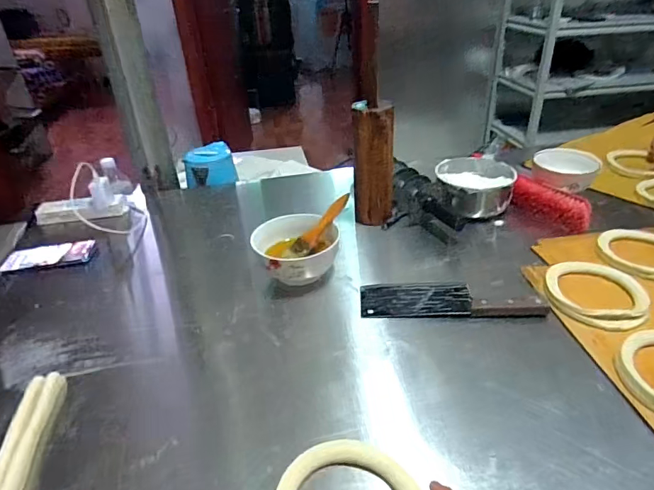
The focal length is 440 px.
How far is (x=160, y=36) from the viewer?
243.5 cm

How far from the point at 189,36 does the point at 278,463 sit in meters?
2.611

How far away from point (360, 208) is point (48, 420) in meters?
0.625

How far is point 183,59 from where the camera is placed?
2.548 meters

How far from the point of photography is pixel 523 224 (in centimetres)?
93.9

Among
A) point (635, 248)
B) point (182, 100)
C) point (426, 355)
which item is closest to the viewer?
point (426, 355)

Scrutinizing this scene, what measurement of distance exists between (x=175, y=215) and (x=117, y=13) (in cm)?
50.8

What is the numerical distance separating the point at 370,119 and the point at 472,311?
40.1 cm

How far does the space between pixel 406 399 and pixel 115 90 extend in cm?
100.3

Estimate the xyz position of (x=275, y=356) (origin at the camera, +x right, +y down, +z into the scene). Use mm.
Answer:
(-72, 157, 624)

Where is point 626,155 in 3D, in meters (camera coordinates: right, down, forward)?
(0.778, -0.232, 1.103)

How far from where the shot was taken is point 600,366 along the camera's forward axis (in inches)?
22.48

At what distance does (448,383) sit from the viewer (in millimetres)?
584

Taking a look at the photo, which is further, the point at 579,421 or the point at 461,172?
the point at 461,172

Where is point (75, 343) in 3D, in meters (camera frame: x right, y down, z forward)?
(-0.380, 0.150, 0.688)

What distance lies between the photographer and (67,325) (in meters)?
0.725

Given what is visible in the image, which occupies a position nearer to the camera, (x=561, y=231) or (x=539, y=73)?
(x=561, y=231)

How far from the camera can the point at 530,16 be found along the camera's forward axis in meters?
2.424

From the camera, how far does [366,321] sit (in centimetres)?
68.1

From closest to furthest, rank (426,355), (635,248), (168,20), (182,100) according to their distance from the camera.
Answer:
(426,355) < (635,248) < (168,20) < (182,100)

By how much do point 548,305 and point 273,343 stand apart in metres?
0.425

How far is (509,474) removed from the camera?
466 millimetres

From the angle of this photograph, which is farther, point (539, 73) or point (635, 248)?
point (539, 73)
